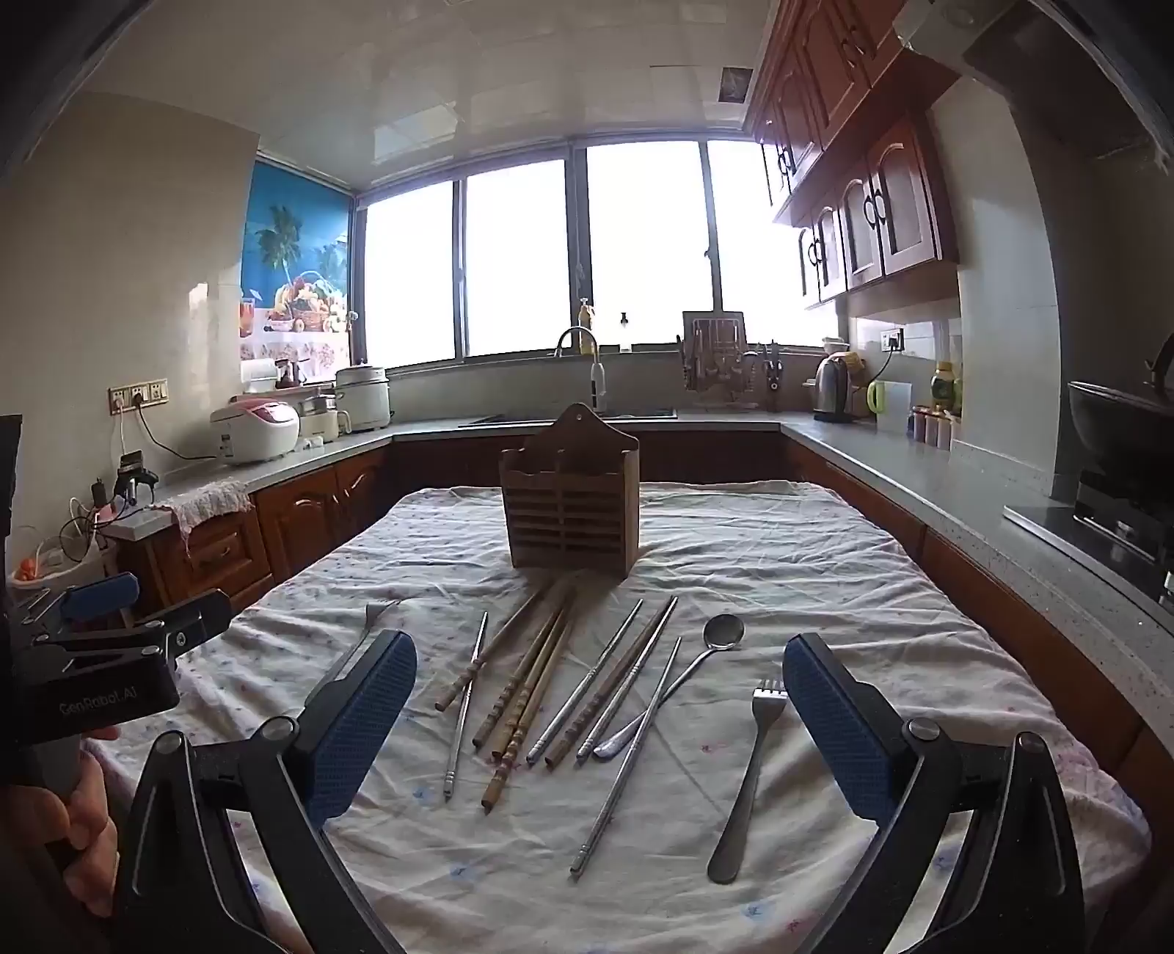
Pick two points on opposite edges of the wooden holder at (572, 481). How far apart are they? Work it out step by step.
Real size ≈ 19.2 cm
Edge pixels: (568, 568), (570, 406)
Apparent size = √((570 - 568)² + (568 - 406)²) = 162 px
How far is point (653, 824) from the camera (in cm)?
19.4
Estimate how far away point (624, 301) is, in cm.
206.4
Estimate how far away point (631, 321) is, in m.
2.073
